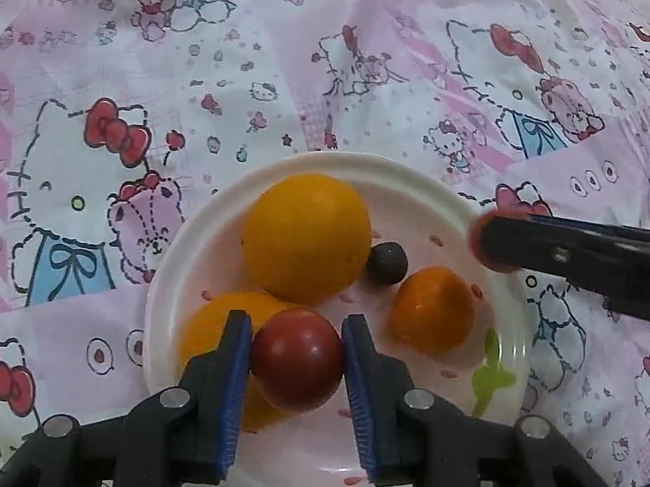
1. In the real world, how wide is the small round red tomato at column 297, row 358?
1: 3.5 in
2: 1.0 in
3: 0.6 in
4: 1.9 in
2
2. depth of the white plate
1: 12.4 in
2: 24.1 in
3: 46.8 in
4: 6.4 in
4
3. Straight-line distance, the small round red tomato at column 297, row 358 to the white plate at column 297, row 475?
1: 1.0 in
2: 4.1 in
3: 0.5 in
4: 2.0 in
2
